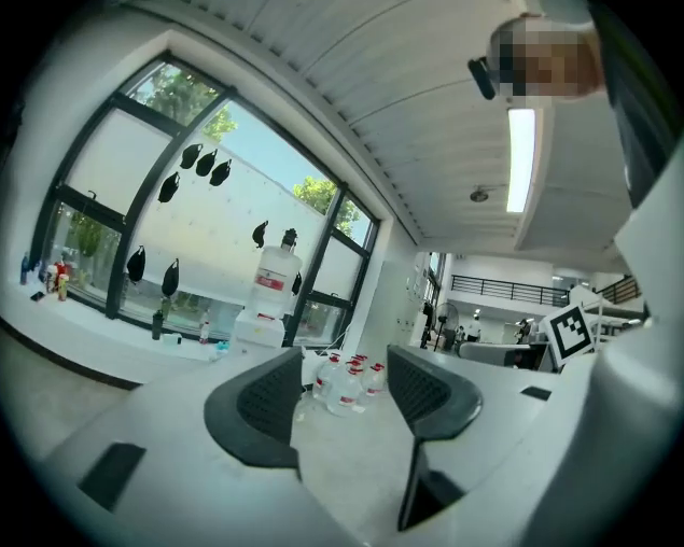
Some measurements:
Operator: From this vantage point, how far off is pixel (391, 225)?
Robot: approximately 2.47 m
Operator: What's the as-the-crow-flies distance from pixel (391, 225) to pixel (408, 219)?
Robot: approximately 0.49 m
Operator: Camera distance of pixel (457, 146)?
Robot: approximately 1.18 m
